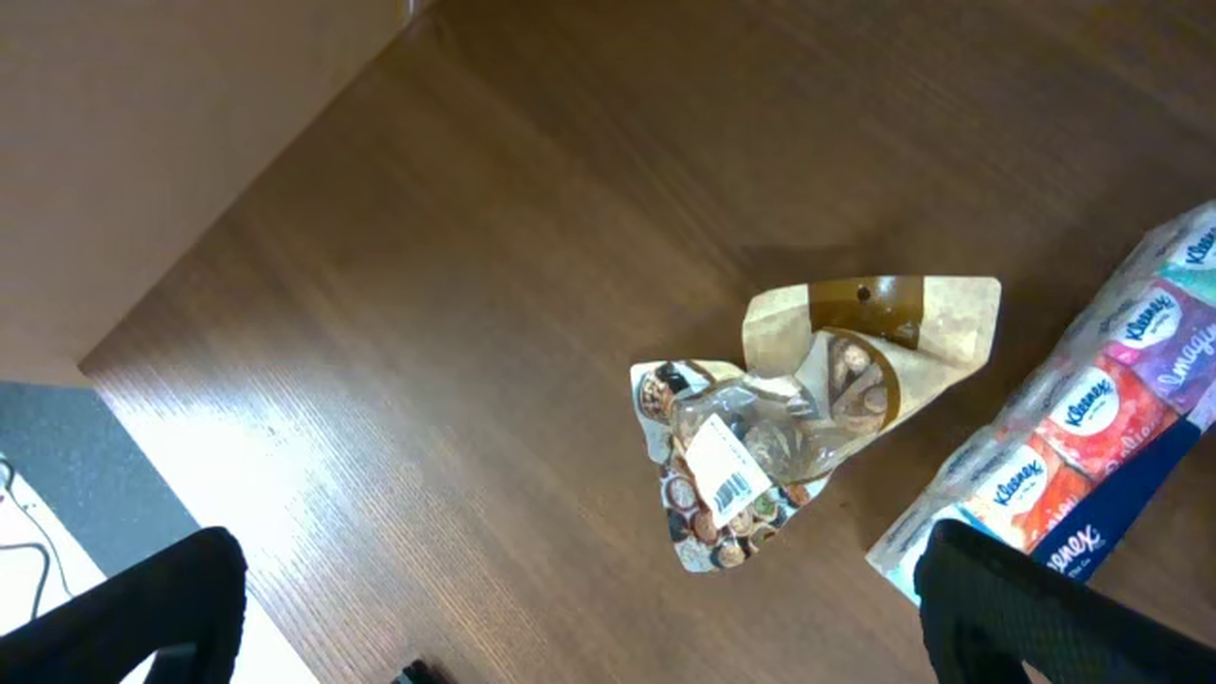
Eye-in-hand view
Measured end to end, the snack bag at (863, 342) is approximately 20.5 centimeters.
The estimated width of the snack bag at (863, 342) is 10.5 centimeters.
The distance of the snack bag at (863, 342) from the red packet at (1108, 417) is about 12.3 centimeters.
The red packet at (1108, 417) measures 5.4 centimeters across.
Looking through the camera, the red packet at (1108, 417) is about 31.2 centimeters away.
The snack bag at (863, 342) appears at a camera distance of 35.0 centimeters.
